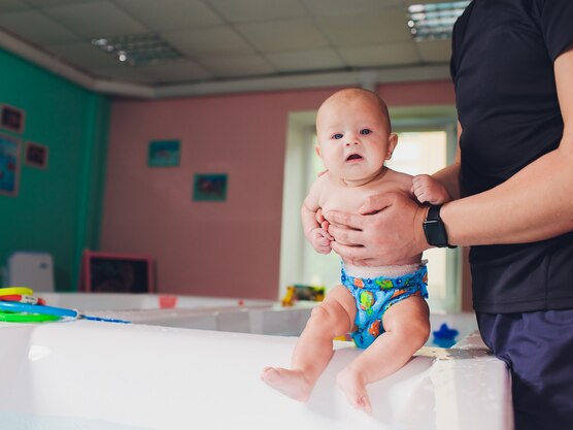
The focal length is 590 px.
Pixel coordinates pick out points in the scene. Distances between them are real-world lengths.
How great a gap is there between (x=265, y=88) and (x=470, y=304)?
218cm

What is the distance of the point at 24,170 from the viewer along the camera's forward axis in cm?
423

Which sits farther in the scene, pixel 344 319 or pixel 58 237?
pixel 58 237

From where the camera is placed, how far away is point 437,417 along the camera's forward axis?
757 mm

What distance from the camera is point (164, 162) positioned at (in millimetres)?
4896

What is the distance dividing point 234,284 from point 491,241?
3.90m

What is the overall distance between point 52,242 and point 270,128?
190 cm

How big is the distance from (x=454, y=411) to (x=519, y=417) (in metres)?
0.12

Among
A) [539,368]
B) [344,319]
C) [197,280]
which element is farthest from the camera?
[197,280]

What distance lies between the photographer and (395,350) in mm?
831

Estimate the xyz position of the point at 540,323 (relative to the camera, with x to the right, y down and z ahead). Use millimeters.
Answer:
(328, 140, 774)

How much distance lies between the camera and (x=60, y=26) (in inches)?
148

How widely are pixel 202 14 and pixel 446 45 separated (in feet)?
5.12

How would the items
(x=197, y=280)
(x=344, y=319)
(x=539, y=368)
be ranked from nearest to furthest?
(x=539, y=368) < (x=344, y=319) < (x=197, y=280)

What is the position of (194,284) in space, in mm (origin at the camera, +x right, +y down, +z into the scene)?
(-736, 551, 4719)

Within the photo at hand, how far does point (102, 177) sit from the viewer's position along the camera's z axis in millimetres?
5017

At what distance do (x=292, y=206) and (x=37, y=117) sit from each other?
202 centimetres

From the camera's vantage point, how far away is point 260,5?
3367 millimetres

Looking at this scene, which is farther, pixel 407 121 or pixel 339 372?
pixel 407 121

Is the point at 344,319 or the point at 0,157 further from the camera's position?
the point at 0,157

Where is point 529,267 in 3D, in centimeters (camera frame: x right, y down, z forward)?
(32, 7, 79)

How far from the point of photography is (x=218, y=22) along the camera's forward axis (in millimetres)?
3617

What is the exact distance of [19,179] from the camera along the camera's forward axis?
4.18 m
